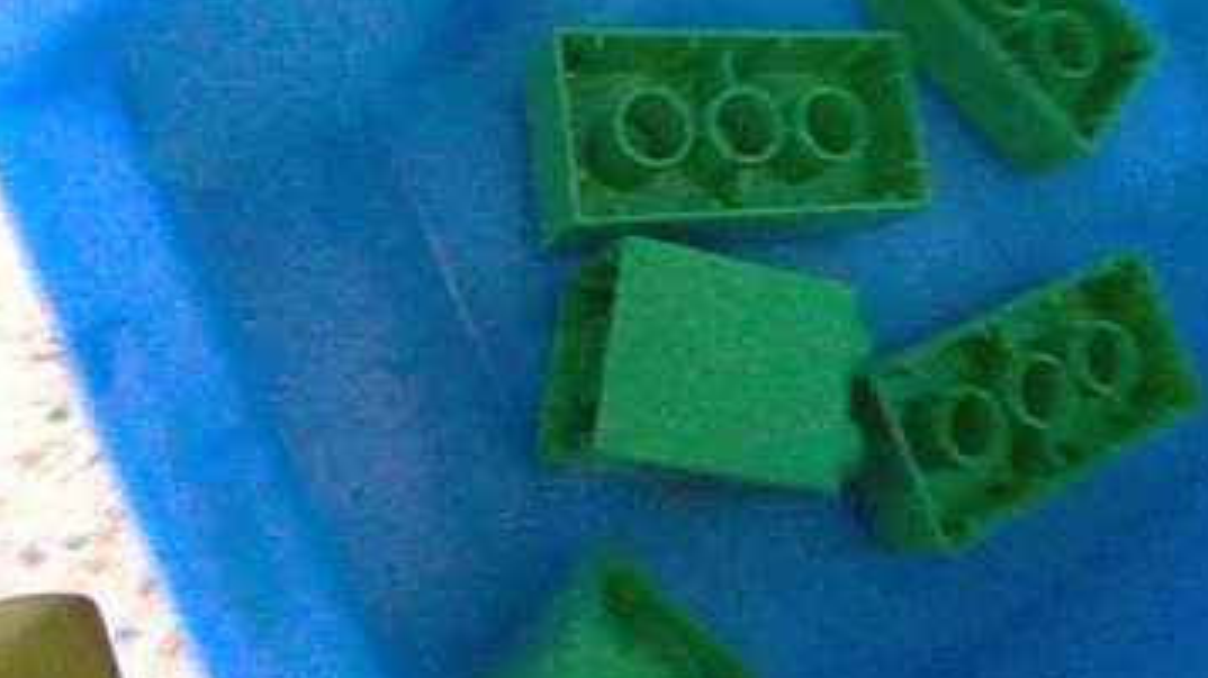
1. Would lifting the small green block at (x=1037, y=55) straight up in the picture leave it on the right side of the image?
yes
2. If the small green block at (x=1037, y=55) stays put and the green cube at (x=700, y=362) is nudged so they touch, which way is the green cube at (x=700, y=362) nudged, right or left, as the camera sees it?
right
